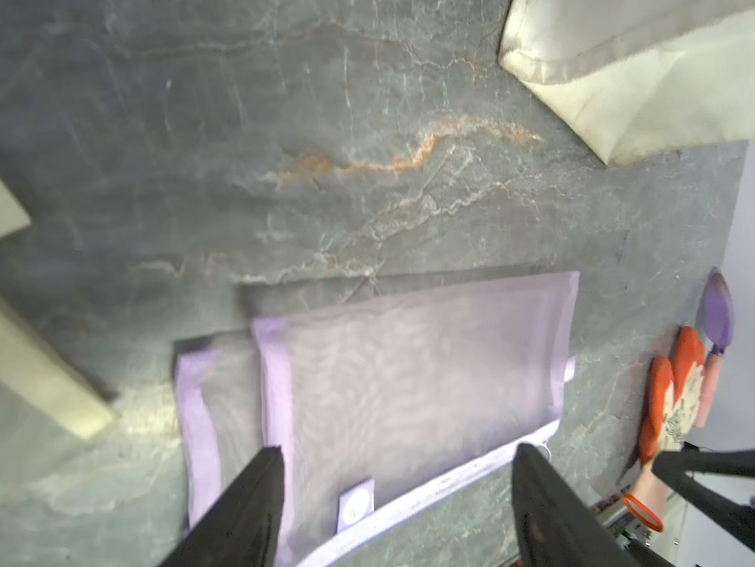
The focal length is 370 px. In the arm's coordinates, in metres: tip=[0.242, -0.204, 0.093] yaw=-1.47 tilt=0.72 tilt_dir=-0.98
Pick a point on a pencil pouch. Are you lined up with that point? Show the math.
Pencil pouch: at (416, 379)
Going straight down, the gripper lands at: (281, 365)
Gap right in the image: about 0.077 m
Gap up in the image: about -0.028 m
Image right, in the arm's axes = (cos(yaw), sin(yaw)) = (cos(-1.47), sin(-1.47)) = (0.101, -0.995)
Image up, in the arm's axes = (-sin(yaw), cos(yaw)) = (0.995, 0.101)
Move = gap right * image right + gap up * image up = 0.077 * (0.101, -0.995) + (-0.028) * (0.995, 0.101) = (-0.020, -0.079) m
Goal = tip + move = (0.242, -0.204) + (-0.020, -0.079) = (0.222, -0.283) m
Distance to move = sqrt((-0.020)^2 + (-0.079)^2) = 0.081 m
Lined up (within 0.02 m)? 0.081 >= 0.02, so no
